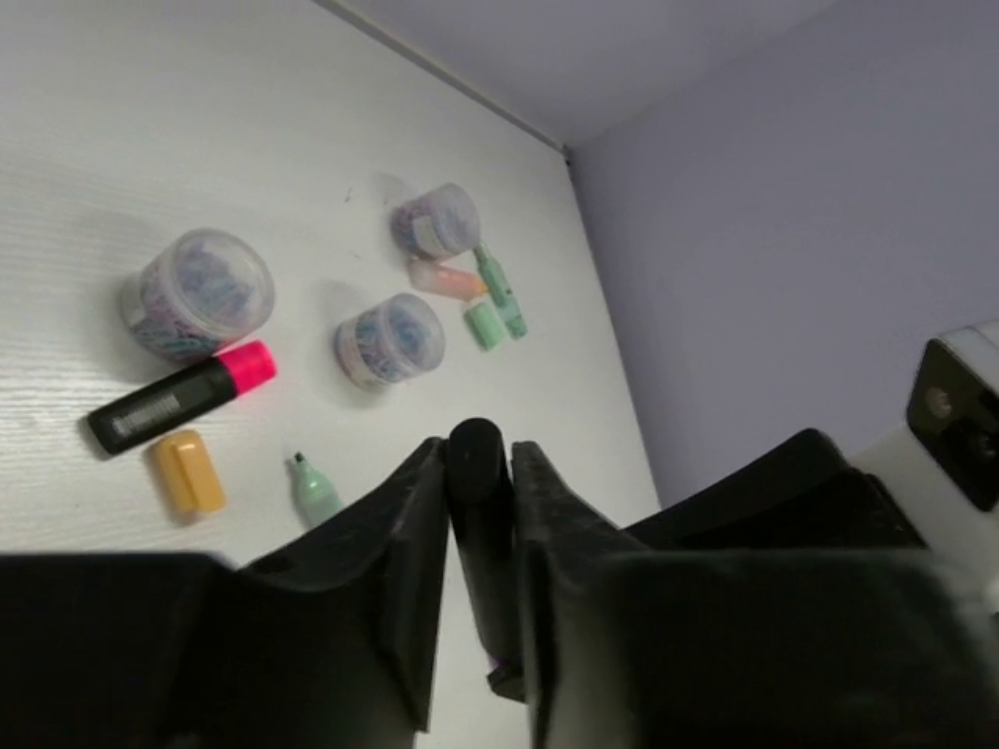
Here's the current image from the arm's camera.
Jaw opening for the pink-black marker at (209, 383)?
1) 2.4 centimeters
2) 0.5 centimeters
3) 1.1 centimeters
1
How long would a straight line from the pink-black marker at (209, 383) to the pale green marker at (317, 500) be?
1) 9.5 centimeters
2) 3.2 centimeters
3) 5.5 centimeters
1
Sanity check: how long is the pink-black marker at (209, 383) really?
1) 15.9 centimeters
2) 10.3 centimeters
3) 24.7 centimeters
2
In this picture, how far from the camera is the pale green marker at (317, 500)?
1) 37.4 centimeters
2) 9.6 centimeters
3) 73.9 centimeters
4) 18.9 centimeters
1
